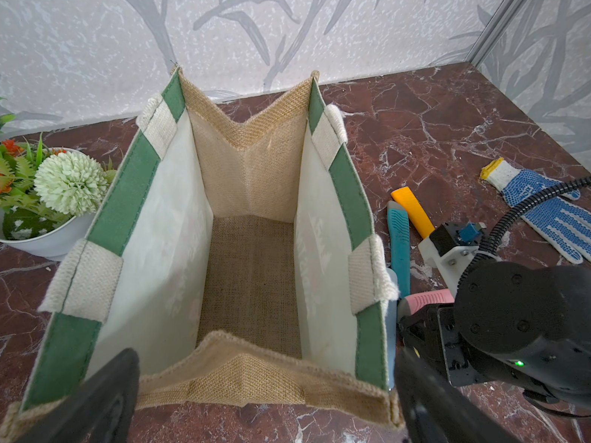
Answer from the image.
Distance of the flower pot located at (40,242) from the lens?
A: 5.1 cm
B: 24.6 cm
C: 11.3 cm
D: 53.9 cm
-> B
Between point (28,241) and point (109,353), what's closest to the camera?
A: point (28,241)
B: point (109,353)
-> B
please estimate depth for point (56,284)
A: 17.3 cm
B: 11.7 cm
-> B
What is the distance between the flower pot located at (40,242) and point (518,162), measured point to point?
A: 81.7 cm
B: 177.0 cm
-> A
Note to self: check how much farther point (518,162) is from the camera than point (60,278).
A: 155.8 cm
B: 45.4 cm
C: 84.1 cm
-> B
